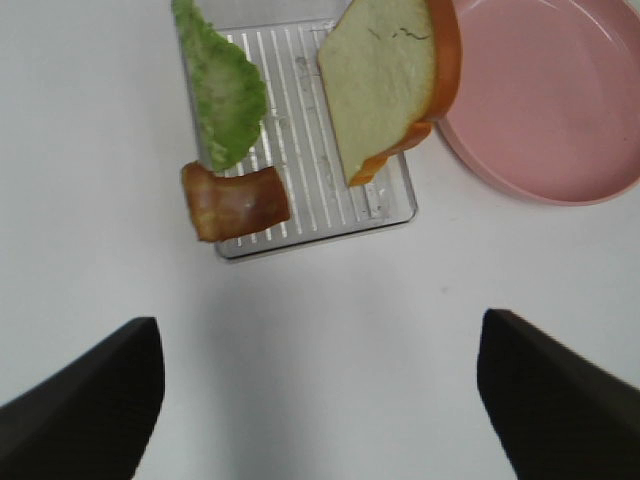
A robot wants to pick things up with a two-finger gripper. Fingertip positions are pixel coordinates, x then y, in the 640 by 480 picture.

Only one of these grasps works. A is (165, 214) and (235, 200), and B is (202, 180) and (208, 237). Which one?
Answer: A

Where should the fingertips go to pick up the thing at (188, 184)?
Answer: [[167, 211], [234, 203]]

